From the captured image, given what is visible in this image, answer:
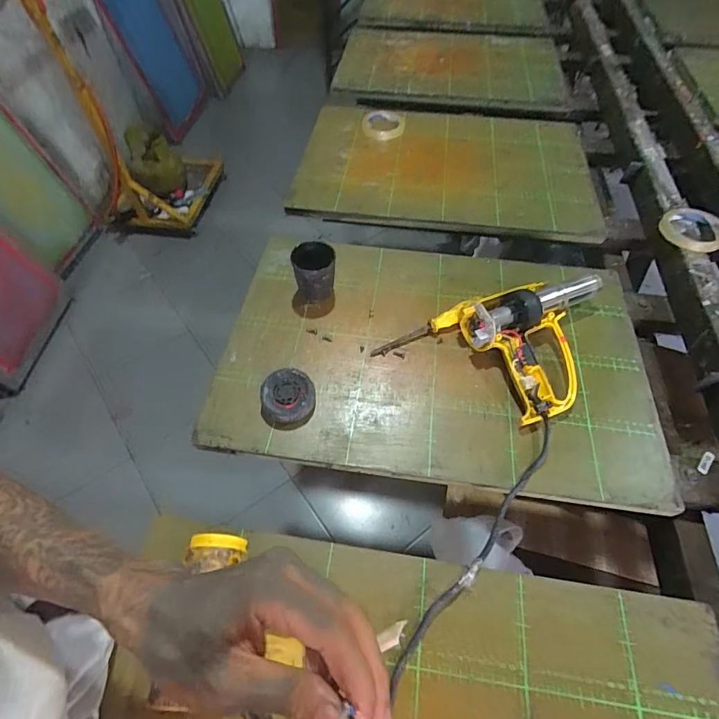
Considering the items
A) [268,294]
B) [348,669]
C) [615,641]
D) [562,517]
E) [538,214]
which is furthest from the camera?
[562,517]

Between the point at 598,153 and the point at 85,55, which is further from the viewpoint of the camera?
the point at 85,55

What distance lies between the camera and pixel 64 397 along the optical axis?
165.9cm

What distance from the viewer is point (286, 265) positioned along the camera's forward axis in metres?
0.697

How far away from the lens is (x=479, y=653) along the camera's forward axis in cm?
41.6

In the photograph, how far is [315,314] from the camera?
0.664m

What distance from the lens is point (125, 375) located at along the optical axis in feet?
5.749

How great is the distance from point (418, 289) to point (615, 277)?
1.111ft

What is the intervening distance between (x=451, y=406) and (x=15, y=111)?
1999 mm

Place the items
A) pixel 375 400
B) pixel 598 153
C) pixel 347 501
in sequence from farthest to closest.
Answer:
pixel 347 501 > pixel 598 153 > pixel 375 400

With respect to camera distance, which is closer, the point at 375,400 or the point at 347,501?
the point at 375,400

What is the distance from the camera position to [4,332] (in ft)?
5.229

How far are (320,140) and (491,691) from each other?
1.009 meters

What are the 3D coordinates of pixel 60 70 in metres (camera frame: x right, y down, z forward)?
(-1.074, -1.037, 1.531)

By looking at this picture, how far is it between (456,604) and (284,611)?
288 millimetres

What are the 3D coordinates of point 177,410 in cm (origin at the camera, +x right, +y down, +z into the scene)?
(-72.9, 20.4, 171.0)

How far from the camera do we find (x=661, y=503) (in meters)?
0.499

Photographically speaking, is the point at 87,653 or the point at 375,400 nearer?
the point at 87,653

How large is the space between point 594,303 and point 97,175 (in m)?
2.146

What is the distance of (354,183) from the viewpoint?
857 millimetres

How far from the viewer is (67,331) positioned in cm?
174.8

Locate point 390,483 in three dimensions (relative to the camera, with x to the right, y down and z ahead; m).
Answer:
(0.103, 0.415, 1.422)

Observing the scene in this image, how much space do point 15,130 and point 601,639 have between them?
219.2cm
